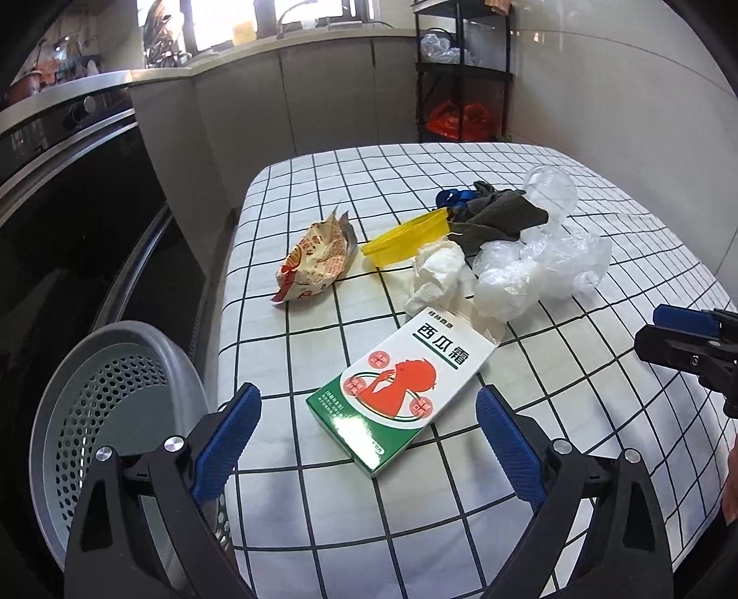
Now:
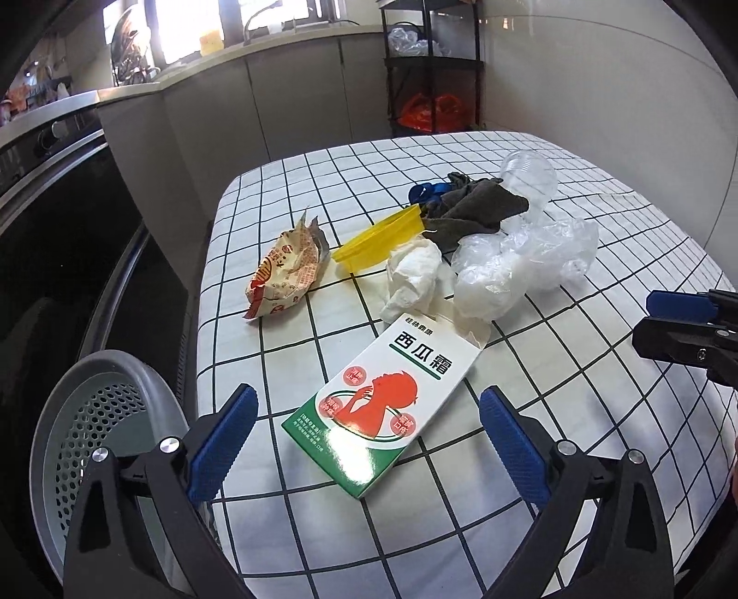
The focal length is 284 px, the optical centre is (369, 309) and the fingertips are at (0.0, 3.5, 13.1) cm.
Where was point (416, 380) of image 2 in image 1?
[435, 368]
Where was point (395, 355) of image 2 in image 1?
[418, 343]
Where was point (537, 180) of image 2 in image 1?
[558, 195]
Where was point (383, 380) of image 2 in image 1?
[405, 366]
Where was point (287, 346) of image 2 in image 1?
[312, 330]
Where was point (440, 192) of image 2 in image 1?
[466, 199]
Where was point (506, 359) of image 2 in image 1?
[517, 358]
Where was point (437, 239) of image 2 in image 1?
[461, 242]
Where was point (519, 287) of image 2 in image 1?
[534, 292]
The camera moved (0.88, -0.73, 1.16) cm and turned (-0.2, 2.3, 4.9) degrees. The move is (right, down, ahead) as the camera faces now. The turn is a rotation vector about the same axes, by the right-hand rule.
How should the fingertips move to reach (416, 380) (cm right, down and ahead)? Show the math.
Same point in image 1: (435, 368)
Lens distortion: small
Without the rotation = (435, 368) rotated by (0.2, -2.3, -4.9) degrees = (428, 361)
Parallax in y = 361 - 380 = -19 px
Pixels from centre = 361 - 309 = 52 px
Depth = (focal length * move down - pixels from centre * move ahead) / parallax = (284 * (-0.73) - 52 * 1.16) / (-19) = (-207.32 - 60.32) / (-19) = -267.64 / (-19) = 14.1 cm
Right of the camera ≈ 2.4 cm
Down from the camera ≈ 3.7 cm
From the fingertips = (right, down, depth) - fingertips = (2.4, 3.7, 14.1) - (0.0, 3.5, 13.1) = (2.4, 0.2, 1.0) cm
Between the fingers? maybe
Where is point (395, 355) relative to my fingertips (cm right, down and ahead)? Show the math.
Same point in image 1: (418, 343)
Lens distortion: small
Without the rotation = (418, 343) rotated by (0.2, -2.3, -4.9) degrees = (409, 338)
Parallax in y = 338 - 355 = -17 px
Pixels from centre = 338 - 309 = 29 px
Depth = (focal length * move down - pixels from centre * move ahead) / parallax = (284 * (-0.73) - 29 * 1.16) / (-17) = (-207.32 - 33.64) / (-17) = -240.96 / (-17) = 14.2 cm
Right of the camera = (x - centre x) * depth / focal length = (395 - 369) * 14.2 / 284 = 1.3 cm
Down from the camera = (y - centre y) * depth / focal length = (355 - 309) * 14.2 / 284 = 2.3 cm
From the fingertips = (right, down, depth) - fingertips = (1.3, 2.3, 14.2) - (0.0, 3.5, 13.1) = (1.3, -1.2, 1.1) cm
Between the fingers? maybe
